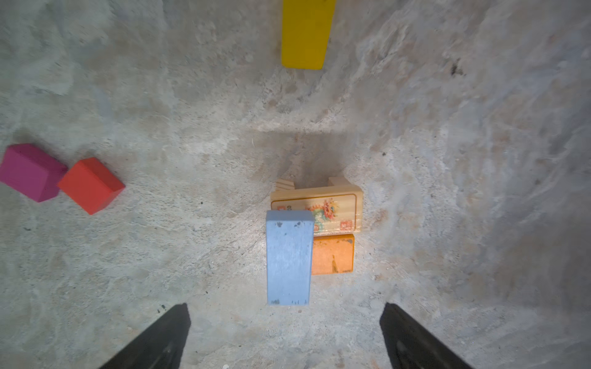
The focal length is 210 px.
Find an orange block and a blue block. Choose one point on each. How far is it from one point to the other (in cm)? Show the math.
Orange block: at (332, 254), depth ≈ 14.6 cm
Blue block: at (289, 257), depth ≈ 12.8 cm
Offset across the image ≈ 3.1 cm
Depth offset = 14.6 - 12.8 = 1.8 cm
Distance = √(offset across the image² + depth offset²) = √(3.1² + 1.8²) = 3.6 cm
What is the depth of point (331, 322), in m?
0.226
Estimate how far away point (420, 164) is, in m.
0.171
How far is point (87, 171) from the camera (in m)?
0.154
